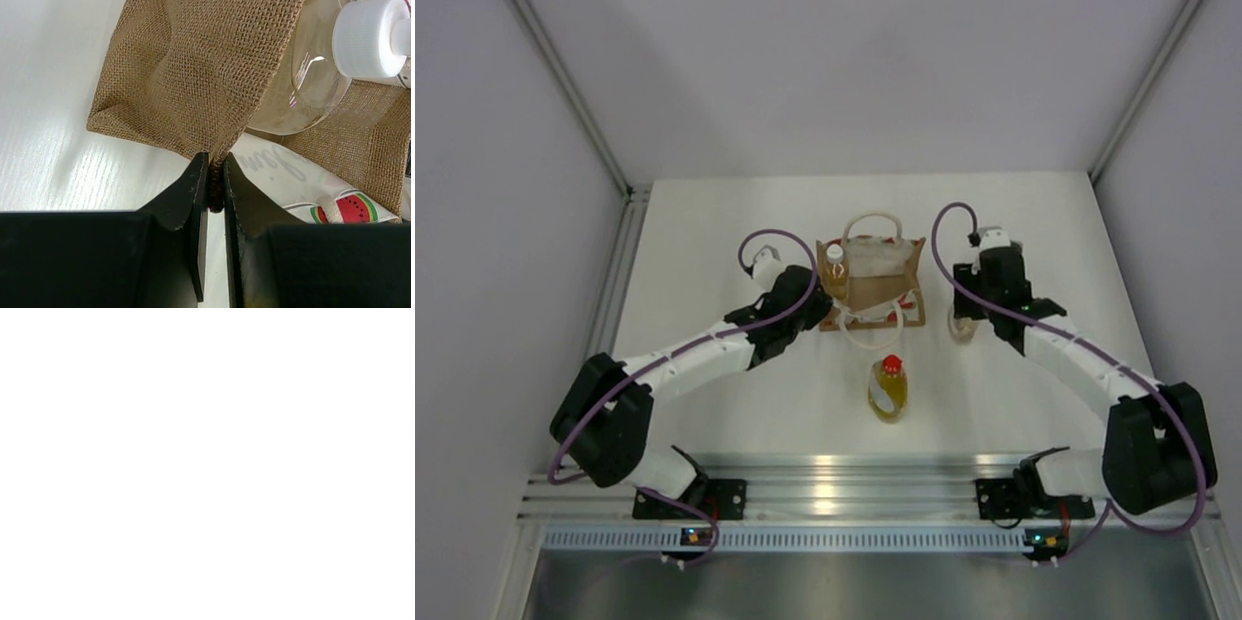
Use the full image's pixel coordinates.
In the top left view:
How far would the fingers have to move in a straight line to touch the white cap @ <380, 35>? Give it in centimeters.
About 8.8 cm.
